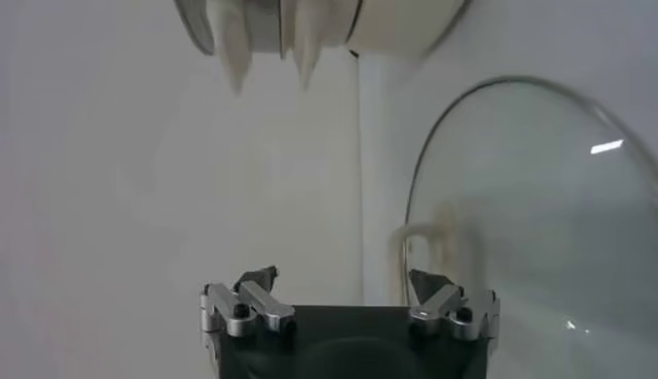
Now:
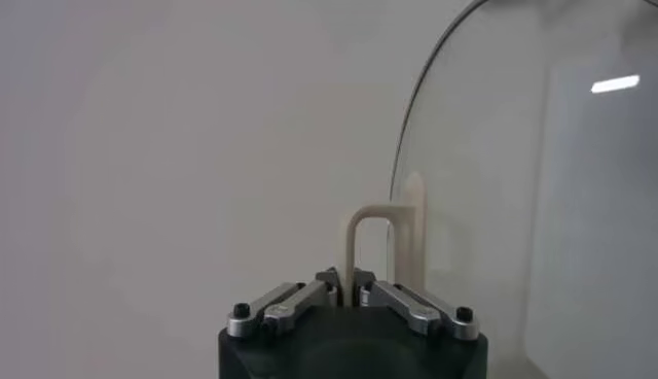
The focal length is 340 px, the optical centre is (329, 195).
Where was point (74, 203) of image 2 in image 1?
out of view
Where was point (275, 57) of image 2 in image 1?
[96, 83]
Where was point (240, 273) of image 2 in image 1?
[74, 305]
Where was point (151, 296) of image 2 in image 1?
out of view
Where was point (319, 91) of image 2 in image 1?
[144, 112]
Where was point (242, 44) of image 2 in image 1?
[61, 72]
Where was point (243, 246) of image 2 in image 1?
[76, 275]
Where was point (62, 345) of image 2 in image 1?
out of view
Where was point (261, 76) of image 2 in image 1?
[84, 102]
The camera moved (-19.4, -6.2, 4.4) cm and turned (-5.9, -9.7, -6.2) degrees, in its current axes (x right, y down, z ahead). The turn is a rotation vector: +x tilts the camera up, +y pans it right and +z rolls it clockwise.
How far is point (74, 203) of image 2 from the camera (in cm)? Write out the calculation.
Same point in image 1: out of view, so can't triangulate
Estimated depth ≈ 67.5 cm
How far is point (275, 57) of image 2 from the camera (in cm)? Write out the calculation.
Same point in image 1: (96, 83)
Lens distortion: small
Without the rotation = (96, 83) rotated by (5.9, 9.7, 6.2) degrees = (179, 34)
Parallax in x = 179 - 275 = -96 px
Pixels from centre = 179 - 329 = -150 px
Depth = (focal length * move right - pixels from centre * move ahead) / parallax = (340 * (-19.4) - (-150) * 4.4) / (-96) = (-6596 - (-660)) / (-96) = -5936 / (-96) = 61.8 cm
